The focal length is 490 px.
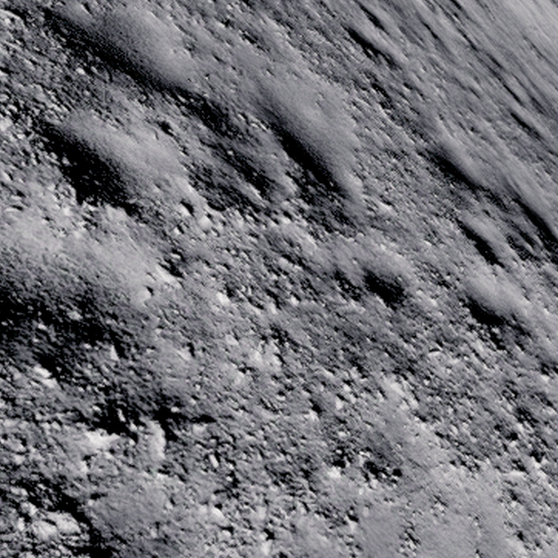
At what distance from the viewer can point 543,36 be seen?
15.2 meters

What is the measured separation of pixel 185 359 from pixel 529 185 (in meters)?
6.50

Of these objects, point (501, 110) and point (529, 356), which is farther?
point (501, 110)

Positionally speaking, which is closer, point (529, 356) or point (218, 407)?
point (218, 407)

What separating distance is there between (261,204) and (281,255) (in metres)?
0.45

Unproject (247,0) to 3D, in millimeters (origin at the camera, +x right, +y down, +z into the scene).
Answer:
(-326, -3051, 5275)

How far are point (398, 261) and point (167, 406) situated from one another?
2.49 meters

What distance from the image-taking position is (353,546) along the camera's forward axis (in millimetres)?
2788

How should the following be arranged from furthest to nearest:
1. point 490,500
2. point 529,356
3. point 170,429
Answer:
point 529,356
point 490,500
point 170,429

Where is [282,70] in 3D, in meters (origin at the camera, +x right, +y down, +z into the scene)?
(0.06, -2.15, 4.94)

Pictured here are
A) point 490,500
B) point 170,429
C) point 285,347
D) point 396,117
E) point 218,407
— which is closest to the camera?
point 170,429

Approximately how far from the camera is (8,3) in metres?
3.41

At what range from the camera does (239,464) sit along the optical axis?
2.68 m

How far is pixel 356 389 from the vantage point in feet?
11.0

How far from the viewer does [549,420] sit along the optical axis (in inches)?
171

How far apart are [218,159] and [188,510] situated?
2.37 m

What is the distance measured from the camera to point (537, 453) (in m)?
4.01

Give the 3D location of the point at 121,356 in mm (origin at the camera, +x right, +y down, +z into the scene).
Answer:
(-768, 377, 2640)

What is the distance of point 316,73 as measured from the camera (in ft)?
17.4

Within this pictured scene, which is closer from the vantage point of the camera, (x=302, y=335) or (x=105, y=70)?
(x=302, y=335)

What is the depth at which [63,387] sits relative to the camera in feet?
7.99

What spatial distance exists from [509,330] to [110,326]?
3802 mm

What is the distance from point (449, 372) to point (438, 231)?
166 centimetres
